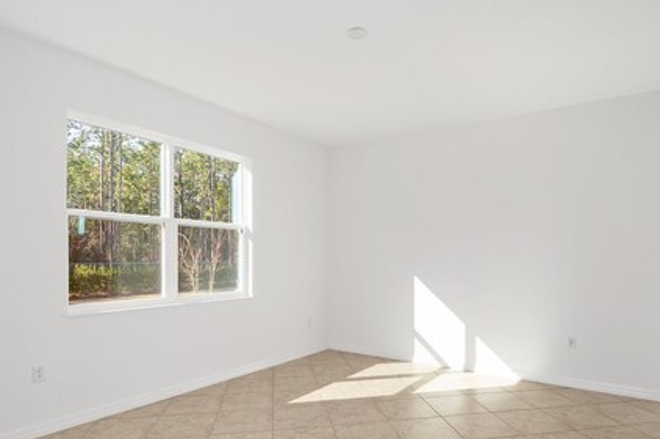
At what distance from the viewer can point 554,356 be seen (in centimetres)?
422

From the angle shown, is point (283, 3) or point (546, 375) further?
point (546, 375)

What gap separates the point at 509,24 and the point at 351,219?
3433mm

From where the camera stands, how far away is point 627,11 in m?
2.71

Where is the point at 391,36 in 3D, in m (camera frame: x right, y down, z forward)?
(0.44, -1.23, 3.13)

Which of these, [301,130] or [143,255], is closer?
[143,255]

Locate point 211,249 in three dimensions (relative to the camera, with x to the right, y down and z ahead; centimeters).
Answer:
(-122, 33, 471)

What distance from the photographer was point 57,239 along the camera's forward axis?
3.42 meters

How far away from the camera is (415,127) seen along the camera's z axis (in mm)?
5255

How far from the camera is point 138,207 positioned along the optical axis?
4108 millimetres

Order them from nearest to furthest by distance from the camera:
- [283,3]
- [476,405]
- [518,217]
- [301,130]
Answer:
[283,3]
[476,405]
[518,217]
[301,130]

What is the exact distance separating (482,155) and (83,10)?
379 cm

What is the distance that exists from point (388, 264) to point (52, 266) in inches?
140

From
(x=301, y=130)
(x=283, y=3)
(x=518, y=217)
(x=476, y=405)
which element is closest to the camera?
(x=283, y=3)

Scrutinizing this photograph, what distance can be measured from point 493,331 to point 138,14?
166 inches

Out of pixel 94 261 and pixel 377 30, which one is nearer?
pixel 377 30

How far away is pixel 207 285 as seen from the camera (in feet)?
15.2

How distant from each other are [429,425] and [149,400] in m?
2.42

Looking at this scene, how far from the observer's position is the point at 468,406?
3615mm

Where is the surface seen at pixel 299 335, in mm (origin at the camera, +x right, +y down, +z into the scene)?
(-374, 1502, 5590)

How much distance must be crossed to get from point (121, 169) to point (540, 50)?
3.48 meters

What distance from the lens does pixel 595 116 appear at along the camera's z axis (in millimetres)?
4211

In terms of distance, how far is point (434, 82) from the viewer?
388 cm
